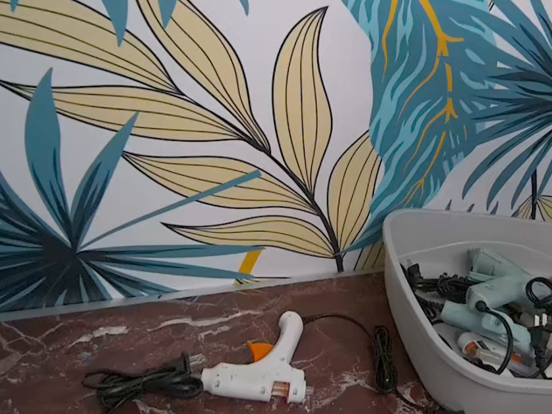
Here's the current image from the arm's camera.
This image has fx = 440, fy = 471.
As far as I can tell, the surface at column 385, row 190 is six hundred fifty-seven millimetres from the camera.
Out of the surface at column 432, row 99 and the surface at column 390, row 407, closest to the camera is the surface at column 390, row 407.
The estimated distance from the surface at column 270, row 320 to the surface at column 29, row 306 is two hundred seventy-four millimetres.
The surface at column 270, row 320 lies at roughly five hundred sixty-five millimetres from the camera.
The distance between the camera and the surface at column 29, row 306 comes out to five hundred sixty-eight millimetres.
